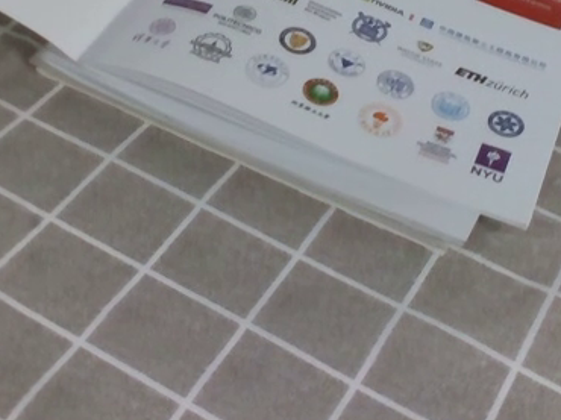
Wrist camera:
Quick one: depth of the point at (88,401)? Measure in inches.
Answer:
13.5 inches
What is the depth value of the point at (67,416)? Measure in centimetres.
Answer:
33.8 centimetres
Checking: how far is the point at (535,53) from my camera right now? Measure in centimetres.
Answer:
45.2 centimetres
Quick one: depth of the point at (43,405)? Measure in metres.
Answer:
0.340 metres
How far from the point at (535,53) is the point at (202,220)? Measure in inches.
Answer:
7.5 inches
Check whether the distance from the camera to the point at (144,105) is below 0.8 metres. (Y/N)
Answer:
Y
